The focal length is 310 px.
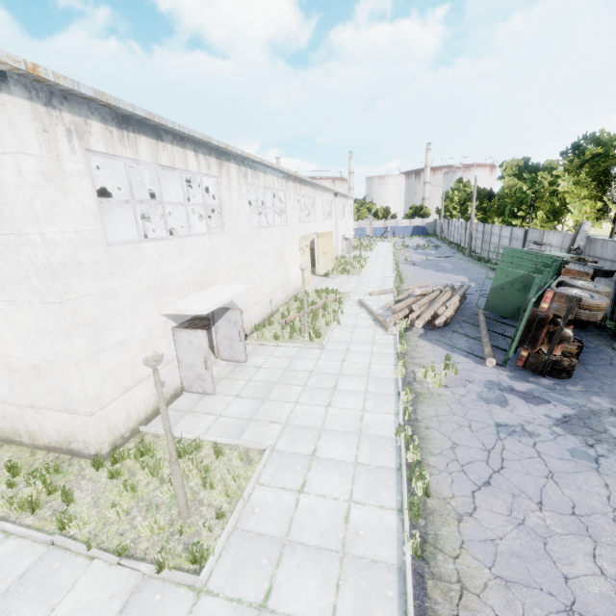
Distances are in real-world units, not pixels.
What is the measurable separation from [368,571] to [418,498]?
147cm

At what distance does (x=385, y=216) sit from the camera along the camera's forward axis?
248 ft

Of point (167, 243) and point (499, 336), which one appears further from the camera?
point (499, 336)

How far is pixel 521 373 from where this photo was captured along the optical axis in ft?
34.0

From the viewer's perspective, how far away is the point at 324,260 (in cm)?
2900

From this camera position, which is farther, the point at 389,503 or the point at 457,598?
the point at 389,503

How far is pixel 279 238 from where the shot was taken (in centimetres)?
1838

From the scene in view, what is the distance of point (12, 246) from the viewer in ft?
20.0

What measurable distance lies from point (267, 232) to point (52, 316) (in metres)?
11.4

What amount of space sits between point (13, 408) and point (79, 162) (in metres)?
6.18

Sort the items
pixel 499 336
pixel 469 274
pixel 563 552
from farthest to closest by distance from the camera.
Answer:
1. pixel 469 274
2. pixel 499 336
3. pixel 563 552

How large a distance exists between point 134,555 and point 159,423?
3.79 metres

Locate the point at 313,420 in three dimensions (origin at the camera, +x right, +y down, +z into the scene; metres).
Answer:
(0.15, 3.10, 8.51)

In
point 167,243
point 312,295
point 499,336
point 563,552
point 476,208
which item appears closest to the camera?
point 563,552

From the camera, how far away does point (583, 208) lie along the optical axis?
20188mm

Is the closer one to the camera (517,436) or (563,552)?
(563,552)

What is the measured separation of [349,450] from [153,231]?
3022cm

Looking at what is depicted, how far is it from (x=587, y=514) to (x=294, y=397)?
272 inches

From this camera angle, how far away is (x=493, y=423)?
8.03 metres

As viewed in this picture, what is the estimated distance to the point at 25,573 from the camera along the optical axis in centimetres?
504

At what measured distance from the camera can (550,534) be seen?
5.27 metres

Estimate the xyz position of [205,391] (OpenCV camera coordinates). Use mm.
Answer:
(-3276, 2661, 9844)

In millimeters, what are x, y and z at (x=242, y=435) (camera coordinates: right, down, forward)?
(-1718, 3322, 8023)
